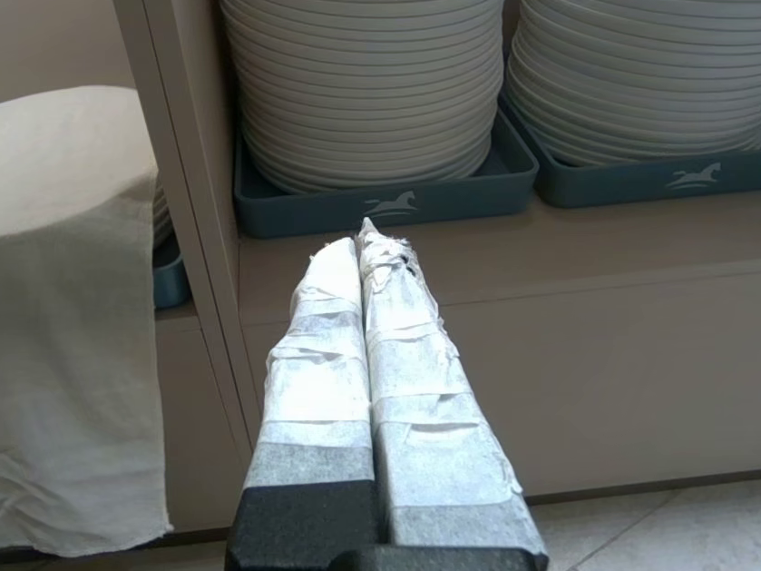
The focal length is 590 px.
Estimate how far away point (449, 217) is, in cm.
50.3
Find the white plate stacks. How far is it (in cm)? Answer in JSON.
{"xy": [364, 65], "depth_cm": 42.4}
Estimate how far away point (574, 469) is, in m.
0.656
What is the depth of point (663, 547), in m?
0.676
